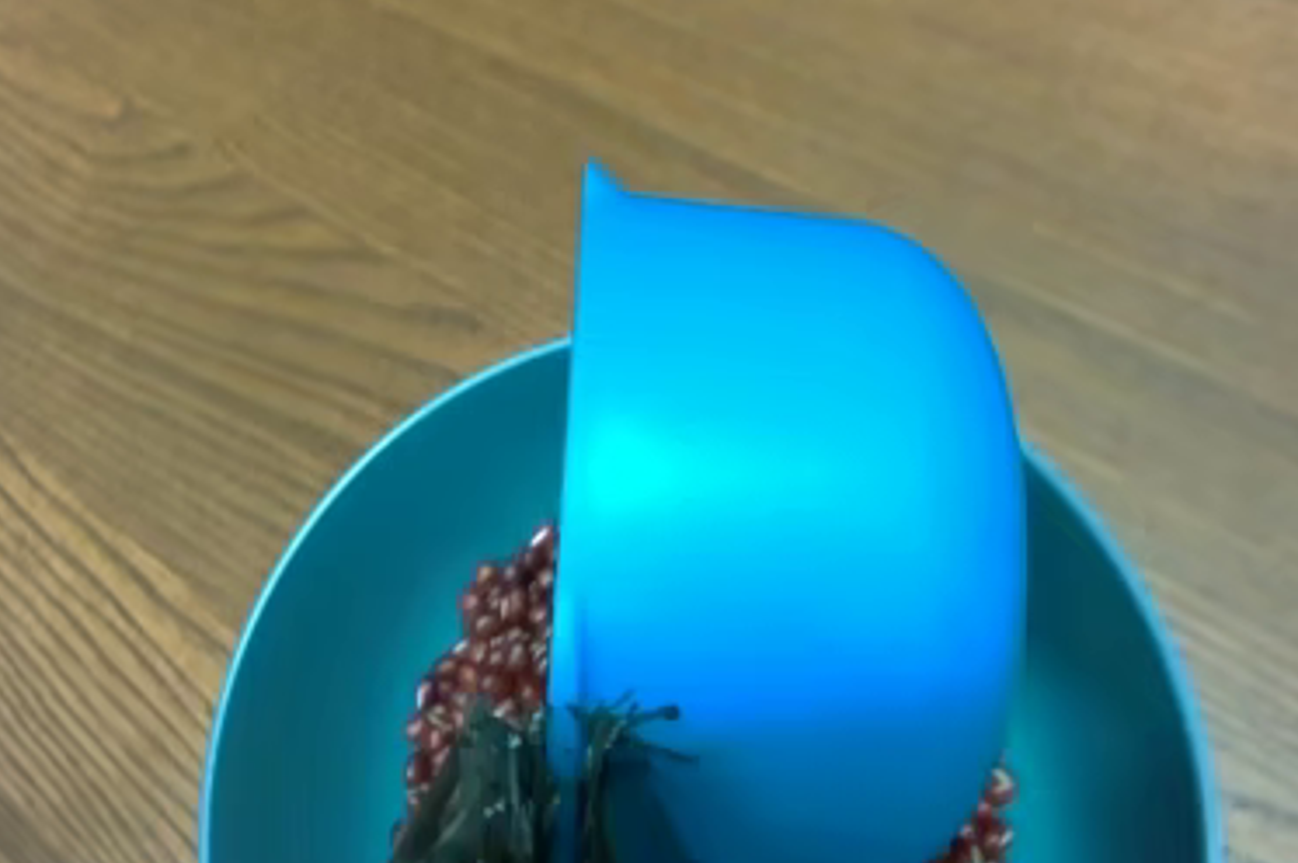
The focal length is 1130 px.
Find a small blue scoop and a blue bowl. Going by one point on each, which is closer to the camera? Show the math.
Small blue scoop: pixel (791, 447), depth ≈ 10.0 cm
Blue bowl: pixel (436, 506), depth ≈ 24.4 cm
Depths: 10.0 < 24.4
Closer: small blue scoop
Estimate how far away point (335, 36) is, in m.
0.434
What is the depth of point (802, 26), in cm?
39.4
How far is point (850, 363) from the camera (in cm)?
10.6
